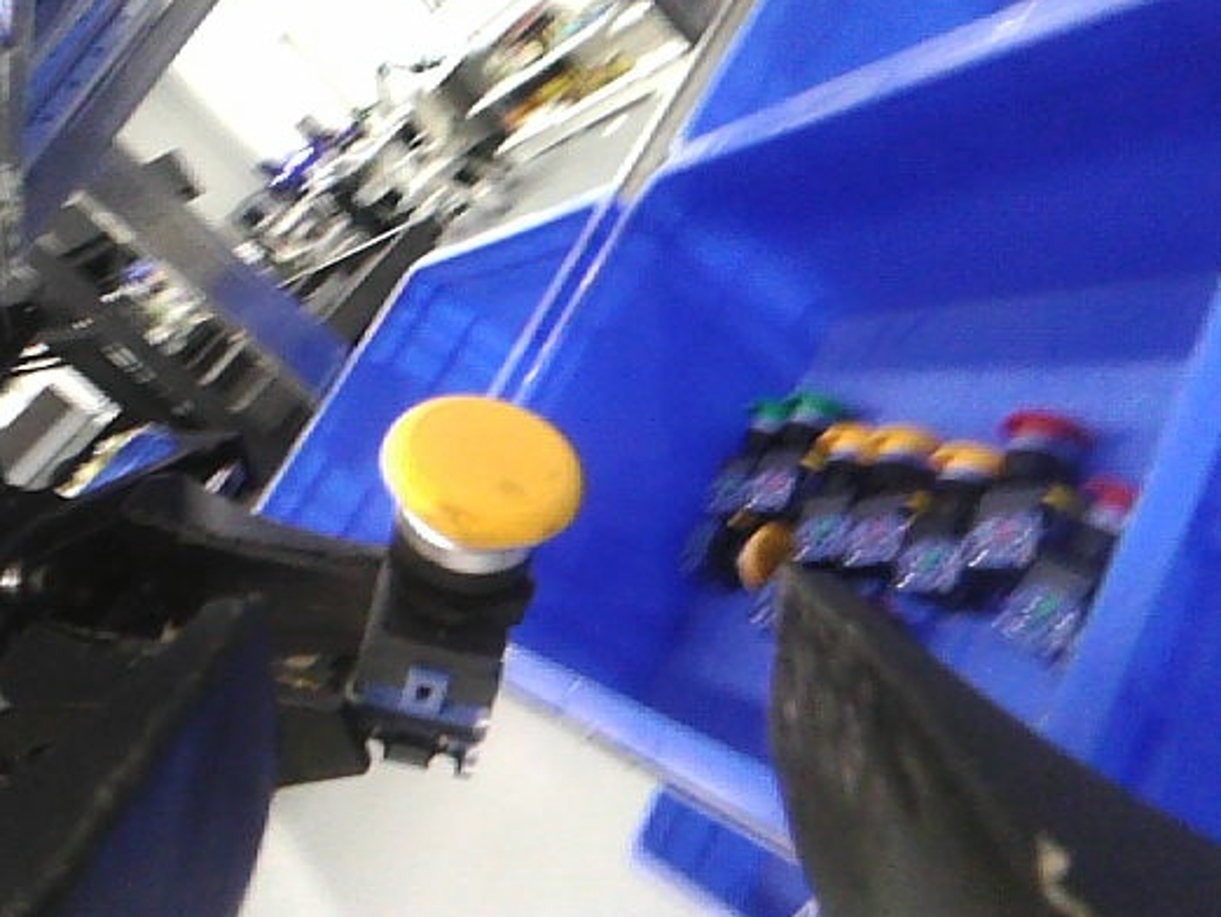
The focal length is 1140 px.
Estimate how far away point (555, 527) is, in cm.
20.1
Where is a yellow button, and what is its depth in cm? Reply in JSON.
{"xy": [476, 469], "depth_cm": 20.5}
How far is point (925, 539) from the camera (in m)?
0.524
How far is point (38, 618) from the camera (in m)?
0.243
